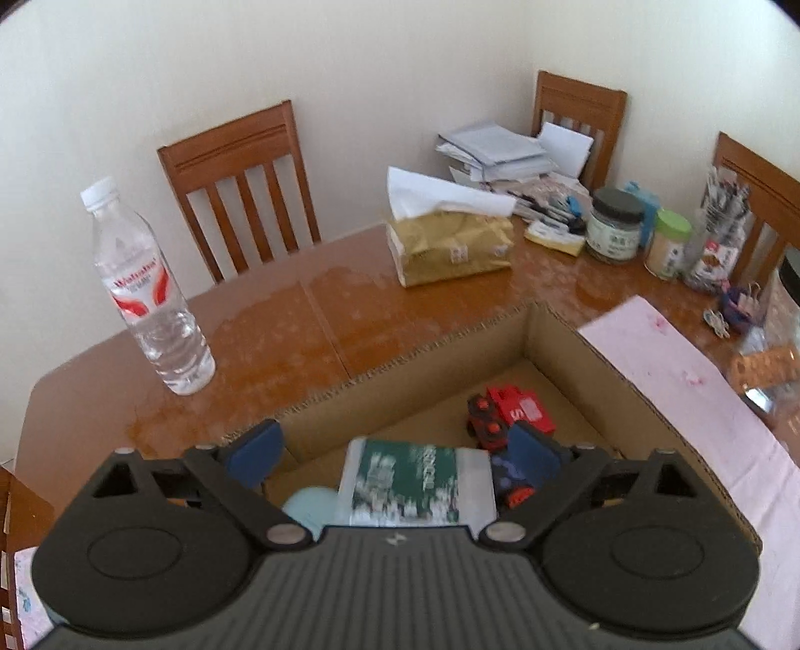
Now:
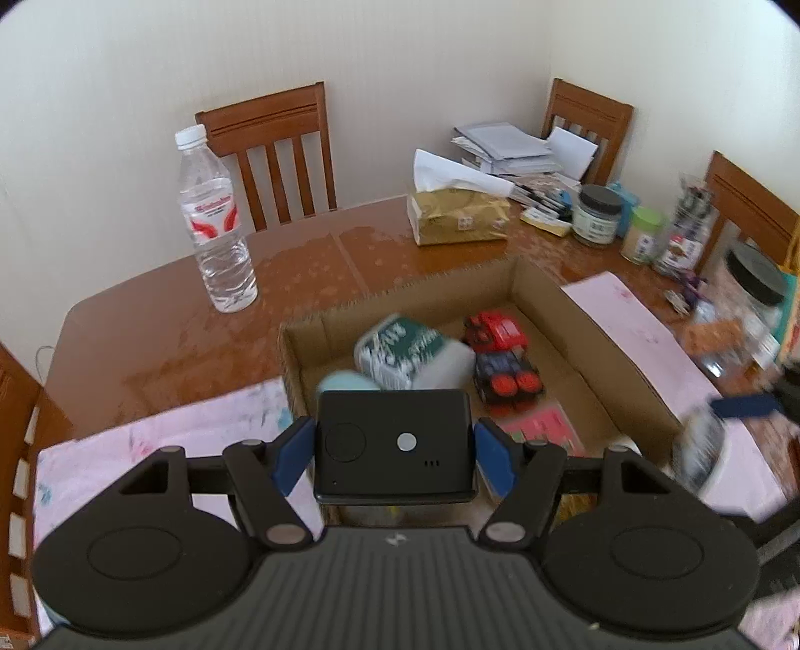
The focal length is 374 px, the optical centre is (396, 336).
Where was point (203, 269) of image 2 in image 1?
[145, 350]
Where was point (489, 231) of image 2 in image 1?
[489, 260]
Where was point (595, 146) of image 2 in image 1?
[591, 140]
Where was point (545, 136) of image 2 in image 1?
[536, 133]
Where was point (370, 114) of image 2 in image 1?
[346, 129]
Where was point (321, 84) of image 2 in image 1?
[288, 102]
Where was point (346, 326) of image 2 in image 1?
[310, 429]
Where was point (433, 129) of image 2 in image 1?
[415, 138]
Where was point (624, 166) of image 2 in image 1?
[623, 157]
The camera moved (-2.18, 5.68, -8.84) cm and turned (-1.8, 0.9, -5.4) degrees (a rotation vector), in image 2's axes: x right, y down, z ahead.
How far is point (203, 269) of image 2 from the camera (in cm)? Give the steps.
Same point in image 1: (145, 350)
Lens distortion: too large to triangulate
Depth by eye ≈ 37.4 cm
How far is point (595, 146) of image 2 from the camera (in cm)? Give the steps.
Same point in image 1: (591, 140)
Lens distortion: too large to triangulate
Depth by eye ≈ 104.2 cm
